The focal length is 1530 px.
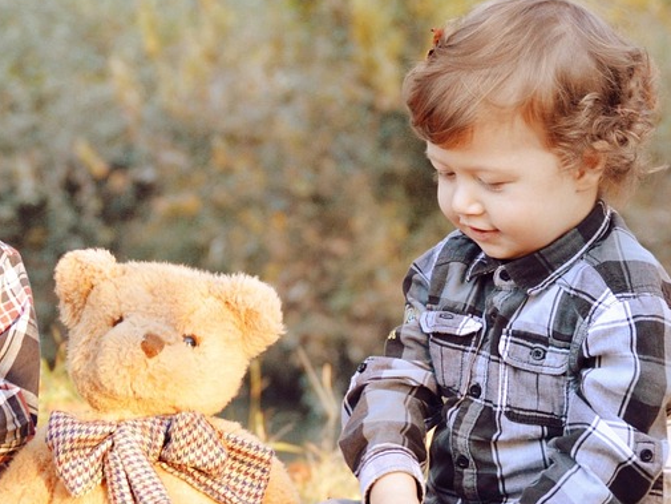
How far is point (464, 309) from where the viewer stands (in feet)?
9.58

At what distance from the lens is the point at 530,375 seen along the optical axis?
279cm

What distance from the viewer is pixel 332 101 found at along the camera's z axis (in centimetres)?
764

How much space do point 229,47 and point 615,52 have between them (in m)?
5.58

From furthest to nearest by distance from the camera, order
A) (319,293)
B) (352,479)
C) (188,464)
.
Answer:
(319,293) > (352,479) > (188,464)

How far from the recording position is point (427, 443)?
299cm

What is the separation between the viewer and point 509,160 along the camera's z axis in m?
2.71

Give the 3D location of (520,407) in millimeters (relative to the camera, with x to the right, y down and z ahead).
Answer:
(329, 278, 2805)

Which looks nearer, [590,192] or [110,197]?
[590,192]

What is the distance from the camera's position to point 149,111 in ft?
27.6

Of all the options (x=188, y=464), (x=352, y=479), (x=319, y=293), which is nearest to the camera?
(x=188, y=464)

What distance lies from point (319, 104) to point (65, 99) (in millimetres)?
1953

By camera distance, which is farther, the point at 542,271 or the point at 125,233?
the point at 125,233

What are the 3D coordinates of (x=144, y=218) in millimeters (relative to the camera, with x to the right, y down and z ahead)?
(-1066, -185, 8493)

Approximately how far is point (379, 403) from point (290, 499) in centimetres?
25

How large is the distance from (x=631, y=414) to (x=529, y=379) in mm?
213

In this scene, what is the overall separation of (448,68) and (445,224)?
5177 millimetres

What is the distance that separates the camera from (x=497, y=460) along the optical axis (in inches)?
112

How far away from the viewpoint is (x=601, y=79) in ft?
8.94

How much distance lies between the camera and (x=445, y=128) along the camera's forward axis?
271 cm

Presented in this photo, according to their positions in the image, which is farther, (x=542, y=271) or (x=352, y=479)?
(x=352, y=479)

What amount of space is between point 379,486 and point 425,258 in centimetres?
49

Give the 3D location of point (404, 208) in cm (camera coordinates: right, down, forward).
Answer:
(35, -22, 788)
